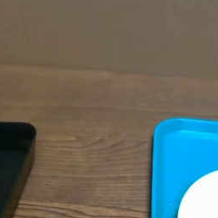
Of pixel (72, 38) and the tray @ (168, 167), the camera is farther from pixel (72, 38).
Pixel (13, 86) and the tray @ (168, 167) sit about 34.4 centimetres from each other.
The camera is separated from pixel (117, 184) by 32.6 centimetres.
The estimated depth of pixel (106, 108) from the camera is 47.8 centimetres.
